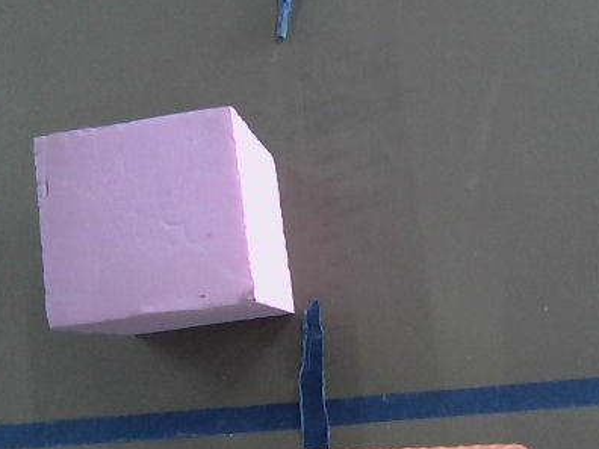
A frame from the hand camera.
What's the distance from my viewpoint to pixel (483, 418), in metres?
0.241 m
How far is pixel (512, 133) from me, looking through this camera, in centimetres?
26.1 cm
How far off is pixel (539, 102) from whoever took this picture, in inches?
10.3 in
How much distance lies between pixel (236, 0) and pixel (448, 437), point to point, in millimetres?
188 mm
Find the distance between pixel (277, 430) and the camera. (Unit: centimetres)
25.2 cm
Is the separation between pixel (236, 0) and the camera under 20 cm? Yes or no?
no
